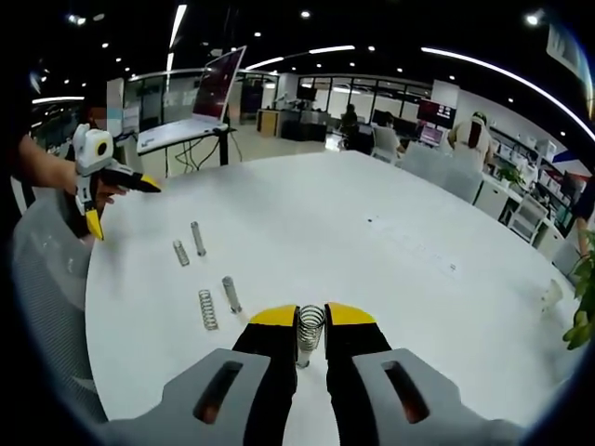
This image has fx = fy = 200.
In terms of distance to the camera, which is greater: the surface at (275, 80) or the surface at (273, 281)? the surface at (275, 80)
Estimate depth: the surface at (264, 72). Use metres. 4.955 m
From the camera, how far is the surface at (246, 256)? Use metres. 0.297 m
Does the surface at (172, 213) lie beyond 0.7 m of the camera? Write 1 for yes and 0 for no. 0
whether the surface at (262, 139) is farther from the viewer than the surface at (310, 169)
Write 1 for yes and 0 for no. 1
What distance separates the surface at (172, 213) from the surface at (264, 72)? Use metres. 6.686 m
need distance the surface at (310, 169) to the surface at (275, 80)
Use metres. 6.402 m
